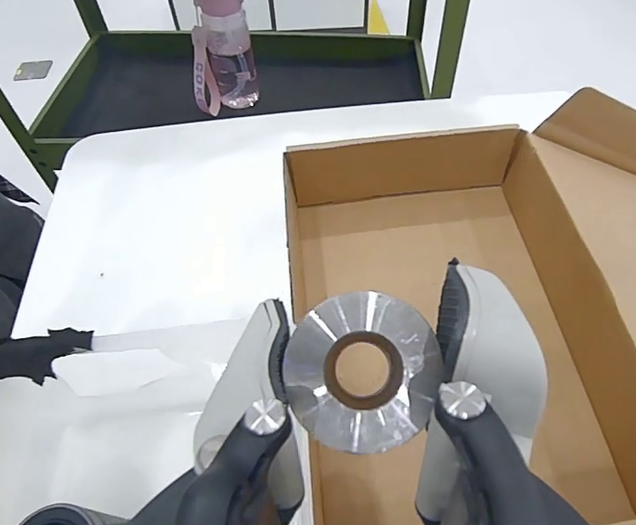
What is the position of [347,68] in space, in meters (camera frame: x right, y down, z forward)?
(0.056, -0.389, 0.919)

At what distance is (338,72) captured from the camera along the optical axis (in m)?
0.91

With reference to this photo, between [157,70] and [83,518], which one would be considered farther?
[157,70]

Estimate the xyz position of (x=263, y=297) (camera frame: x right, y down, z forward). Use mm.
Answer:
(-48, 30, 388)

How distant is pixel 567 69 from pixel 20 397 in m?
1.92

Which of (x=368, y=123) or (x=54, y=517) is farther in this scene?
(x=368, y=123)

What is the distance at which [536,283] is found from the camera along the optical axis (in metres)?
0.36

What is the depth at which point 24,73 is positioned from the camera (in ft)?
5.94

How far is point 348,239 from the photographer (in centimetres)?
41.0

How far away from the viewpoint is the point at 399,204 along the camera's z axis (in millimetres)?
428

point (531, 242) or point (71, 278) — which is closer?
point (531, 242)

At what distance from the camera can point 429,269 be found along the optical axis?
381 millimetres

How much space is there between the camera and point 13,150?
1527 millimetres

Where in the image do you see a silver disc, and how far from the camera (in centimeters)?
(360, 426), 10.5 centimeters

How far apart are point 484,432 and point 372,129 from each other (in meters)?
0.46

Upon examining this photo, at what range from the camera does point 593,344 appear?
0.29 m

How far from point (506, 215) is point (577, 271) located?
0.368 feet

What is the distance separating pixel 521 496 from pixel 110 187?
1.643ft
